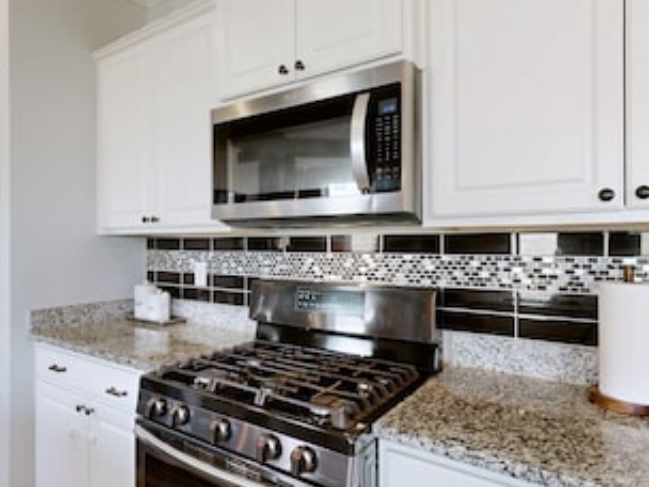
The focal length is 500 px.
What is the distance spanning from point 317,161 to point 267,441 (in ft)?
2.78

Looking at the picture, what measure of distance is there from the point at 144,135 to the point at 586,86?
1.77 metres

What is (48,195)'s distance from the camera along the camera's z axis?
2295 millimetres

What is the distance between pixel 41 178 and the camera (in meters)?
2.27

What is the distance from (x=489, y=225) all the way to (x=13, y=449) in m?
2.24

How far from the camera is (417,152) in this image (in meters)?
1.49

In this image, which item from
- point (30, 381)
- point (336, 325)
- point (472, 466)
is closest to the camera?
point (472, 466)

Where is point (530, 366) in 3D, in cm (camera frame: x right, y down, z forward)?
(63, 38, 162)

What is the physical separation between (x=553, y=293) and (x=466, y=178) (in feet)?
1.59

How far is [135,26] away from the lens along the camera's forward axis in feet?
9.11

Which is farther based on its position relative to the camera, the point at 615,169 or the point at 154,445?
the point at 154,445

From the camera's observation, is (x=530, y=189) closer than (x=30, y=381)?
Yes

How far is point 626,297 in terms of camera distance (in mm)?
1291

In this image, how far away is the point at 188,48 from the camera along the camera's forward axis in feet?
6.73

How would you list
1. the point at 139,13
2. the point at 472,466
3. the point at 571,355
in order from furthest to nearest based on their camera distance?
1. the point at 139,13
2. the point at 571,355
3. the point at 472,466

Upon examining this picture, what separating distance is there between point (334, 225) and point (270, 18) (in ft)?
2.47

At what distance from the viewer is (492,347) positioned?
1.69 metres

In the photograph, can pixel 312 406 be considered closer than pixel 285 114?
Yes

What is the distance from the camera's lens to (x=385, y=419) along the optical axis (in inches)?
48.7

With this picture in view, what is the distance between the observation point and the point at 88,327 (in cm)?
236

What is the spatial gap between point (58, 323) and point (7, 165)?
779 mm

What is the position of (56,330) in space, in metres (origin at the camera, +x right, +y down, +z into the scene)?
(-1.29, 0.41, 2.27)

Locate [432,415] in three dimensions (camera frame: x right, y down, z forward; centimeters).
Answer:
(25, 42, 127)
